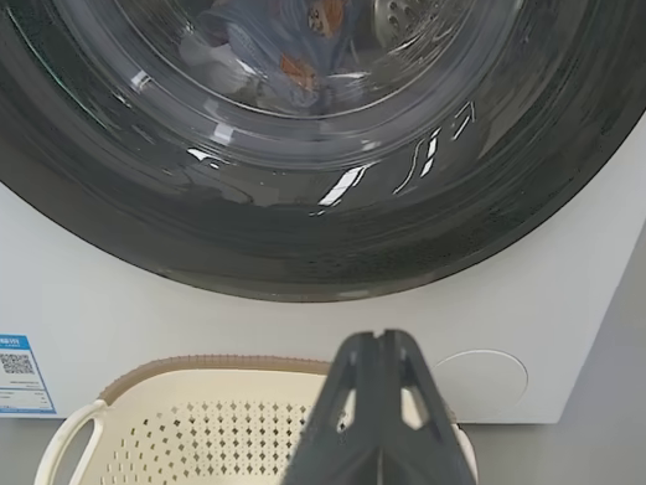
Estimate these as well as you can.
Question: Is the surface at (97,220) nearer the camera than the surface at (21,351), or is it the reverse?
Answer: the surface at (97,220)

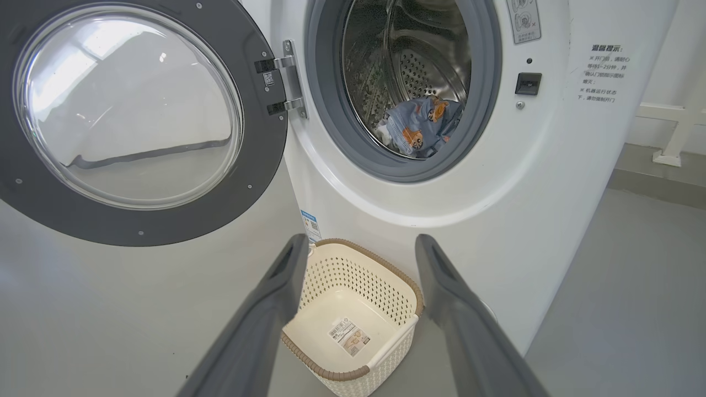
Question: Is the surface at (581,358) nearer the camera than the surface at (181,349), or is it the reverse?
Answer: the surface at (581,358)

